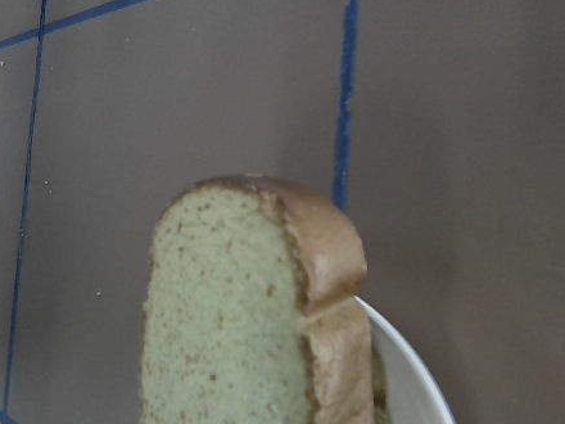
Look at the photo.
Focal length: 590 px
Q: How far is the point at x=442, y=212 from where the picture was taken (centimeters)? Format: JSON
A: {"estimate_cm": 28.9}
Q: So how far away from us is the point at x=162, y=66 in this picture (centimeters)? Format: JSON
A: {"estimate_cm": 45.0}
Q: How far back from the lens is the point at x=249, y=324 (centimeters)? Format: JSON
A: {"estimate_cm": 16.8}
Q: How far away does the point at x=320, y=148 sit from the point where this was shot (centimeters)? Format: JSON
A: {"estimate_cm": 34.1}
